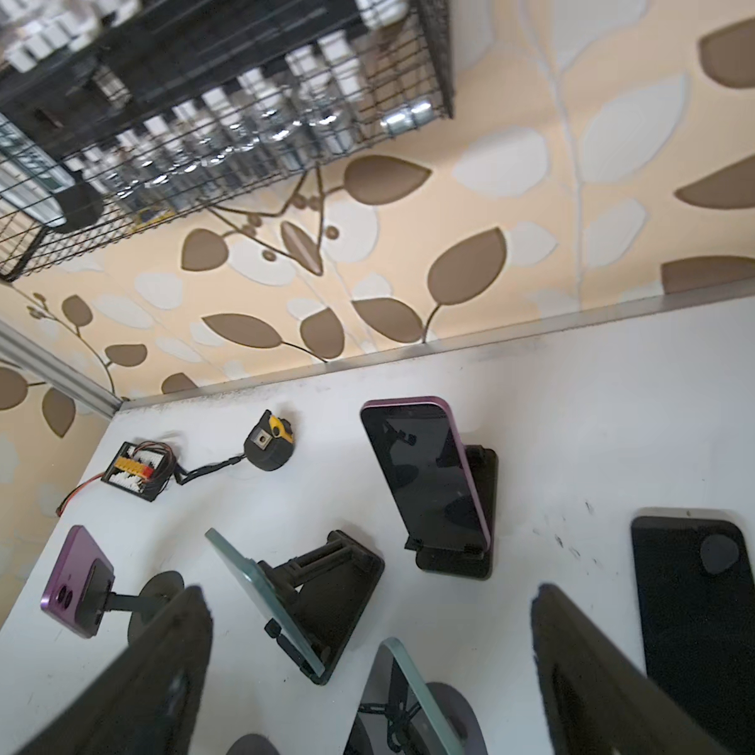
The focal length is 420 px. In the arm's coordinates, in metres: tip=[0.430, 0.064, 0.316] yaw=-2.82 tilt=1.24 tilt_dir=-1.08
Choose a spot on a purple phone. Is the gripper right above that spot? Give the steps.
Purple phone: pixel (408, 426)
Where the gripper would land: (552, 717)
Error right in the image ≈ -0.038 m
Error up in the image ≈ 0.149 m
Image right, in the arm's axes = (cos(yaw), sin(yaw)) = (cos(-2.82), sin(-2.82)) = (-0.949, -0.316)
Image up, in the arm's axes = (-sin(yaw), cos(yaw)) = (0.316, -0.949)
Move = error right × image right + error up × image up = -0.038 × (-0.949, -0.316) + 0.149 × (0.316, -0.949) = (0.083, -0.129) m
Target = tip + move = (0.430, 0.064) + (0.083, -0.129) = (0.513, -0.065) m
Length of the move = √(0.083² + (-0.129)²) = 0.153 m
Lined up (within 0.02 m)? 0.153 ≥ 0.02, so no
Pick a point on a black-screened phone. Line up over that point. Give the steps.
Black-screened phone: pixel (710, 664)
Where the gripper would land: (552, 717)
Error right in the image ≈ 0.106 m
Error up in the image ≈ 0.021 m
Image right, in the arm's axes = (cos(yaw), sin(yaw)) = (cos(-2.82), sin(-2.82)) = (-0.949, -0.316)
Image up, in the arm's axes = (-sin(yaw), cos(yaw)) = (0.316, -0.949)
Move = error right × image right + error up × image up = 0.106 × (-0.949, -0.316) + 0.021 × (0.316, -0.949) = (-0.094, -0.053) m
Target = tip + move = (0.430, 0.064) + (-0.094, -0.053) = (0.336, 0.011) m
Length of the move = √((-0.094)² + (-0.053)²) = 0.108 m
Lined up before moving (within 0.02 m)? 0.108 ≥ 0.02, so no
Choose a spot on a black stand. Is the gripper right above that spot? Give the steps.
Black stand: pixel (471, 564)
Where the gripper would land: (552, 717)
Error right in the image ≈ -0.039 m
Error up in the image ≈ 0.102 m
Image right, in the arm's axes = (cos(yaw), sin(yaw)) = (cos(-2.82), sin(-2.82)) = (-0.949, -0.316)
Image up, in the arm's axes = (-sin(yaw), cos(yaw)) = (0.316, -0.949)
Move = error right × image right + error up × image up = -0.039 × (-0.949, -0.316) + 0.102 × (0.316, -0.949) = (0.069, -0.084) m
Target = tip + move = (0.430, 0.064) + (0.069, -0.084) = (0.499, -0.020) m
Length of the move = √(0.069² + (-0.084)²) = 0.109 m
Lined up (within 0.02 m)? 0.109 ≥ 0.02, so no
